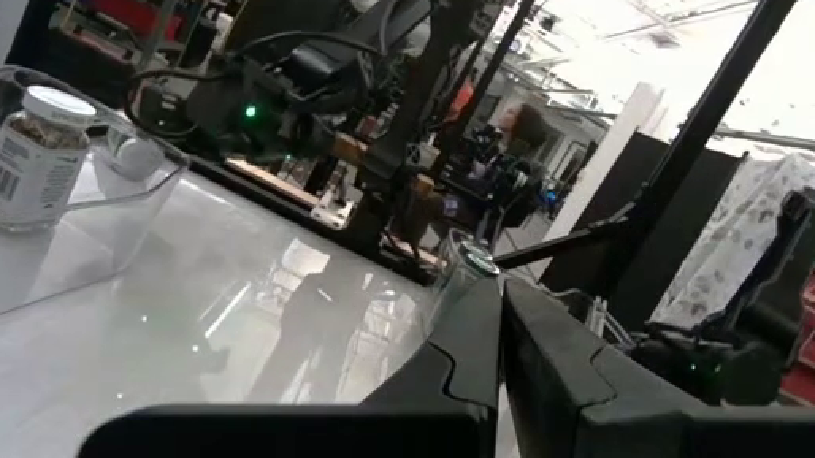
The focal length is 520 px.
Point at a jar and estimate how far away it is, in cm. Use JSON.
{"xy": [43, 141], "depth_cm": 40.5}
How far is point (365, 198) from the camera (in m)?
0.763
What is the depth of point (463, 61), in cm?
81.0
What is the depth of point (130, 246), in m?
0.467
